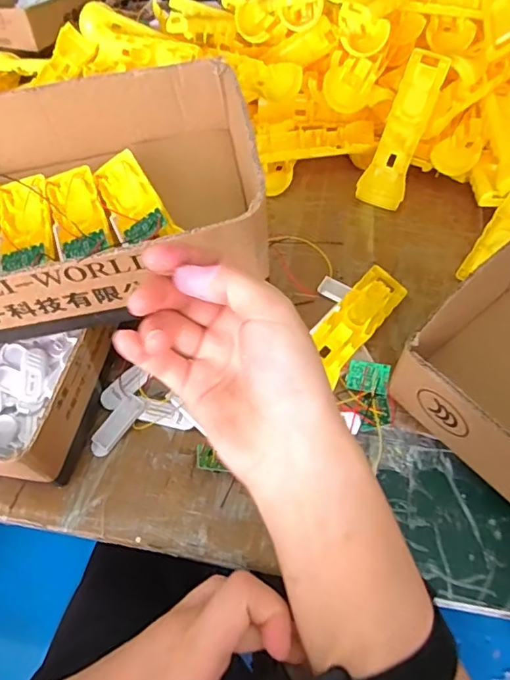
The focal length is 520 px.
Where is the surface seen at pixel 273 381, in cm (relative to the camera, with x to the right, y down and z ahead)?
(0.8, 1.7, 21.8)

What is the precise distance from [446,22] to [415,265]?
12.22 inches

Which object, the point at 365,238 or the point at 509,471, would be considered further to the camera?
the point at 365,238

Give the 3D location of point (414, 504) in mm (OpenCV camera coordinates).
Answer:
(128, 133, 422)

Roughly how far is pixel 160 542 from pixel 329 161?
0.480m

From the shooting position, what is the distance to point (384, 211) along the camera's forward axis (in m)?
0.603

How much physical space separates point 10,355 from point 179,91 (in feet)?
0.908

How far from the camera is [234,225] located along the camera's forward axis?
337mm

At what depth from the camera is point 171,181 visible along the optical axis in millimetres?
503

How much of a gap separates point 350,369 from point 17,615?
953 millimetres

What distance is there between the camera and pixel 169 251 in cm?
24.8

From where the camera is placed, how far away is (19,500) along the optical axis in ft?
1.413

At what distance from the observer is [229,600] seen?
0.236 metres

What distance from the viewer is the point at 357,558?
219 mm

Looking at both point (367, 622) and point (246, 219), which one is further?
point (246, 219)

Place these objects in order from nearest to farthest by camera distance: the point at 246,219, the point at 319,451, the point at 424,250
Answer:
the point at 319,451 < the point at 246,219 < the point at 424,250

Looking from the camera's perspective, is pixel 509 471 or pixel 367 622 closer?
pixel 367 622

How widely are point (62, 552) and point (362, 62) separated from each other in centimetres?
103.7

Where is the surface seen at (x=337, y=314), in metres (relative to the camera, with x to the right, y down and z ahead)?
(0.075, -0.024, 0.474)

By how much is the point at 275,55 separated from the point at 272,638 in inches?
25.12

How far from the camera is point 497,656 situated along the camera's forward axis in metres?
1.028

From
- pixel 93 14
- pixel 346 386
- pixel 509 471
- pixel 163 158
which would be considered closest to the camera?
pixel 509 471

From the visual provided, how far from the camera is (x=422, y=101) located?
572 millimetres
